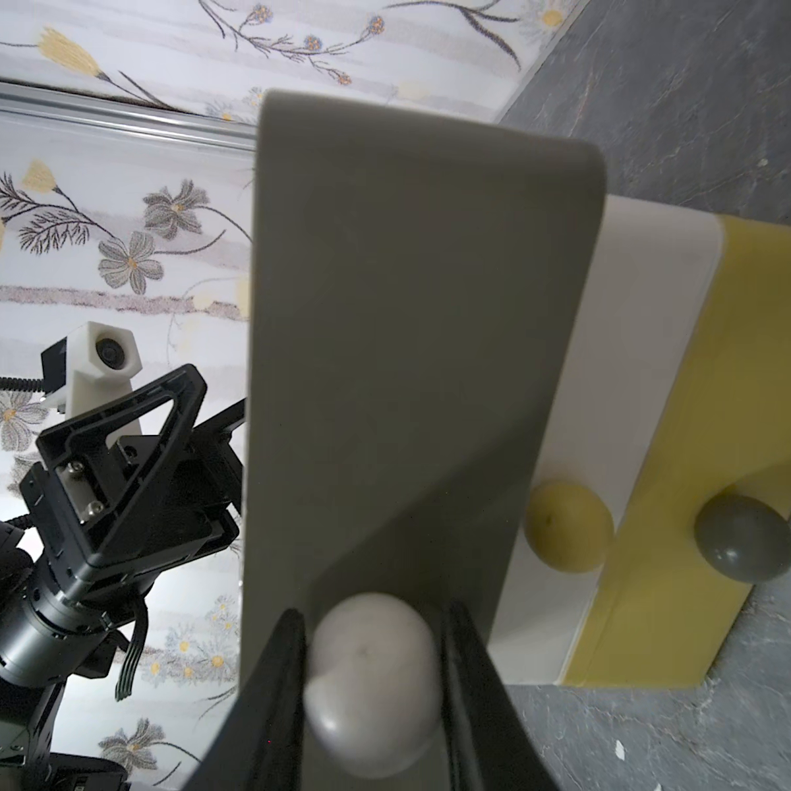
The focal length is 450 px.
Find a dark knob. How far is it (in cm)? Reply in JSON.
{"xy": [745, 539], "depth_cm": 15.8}
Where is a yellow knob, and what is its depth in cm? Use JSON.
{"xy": [569, 525], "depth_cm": 14.8}
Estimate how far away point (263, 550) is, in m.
0.092
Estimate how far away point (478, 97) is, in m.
0.581
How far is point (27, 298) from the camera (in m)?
0.715
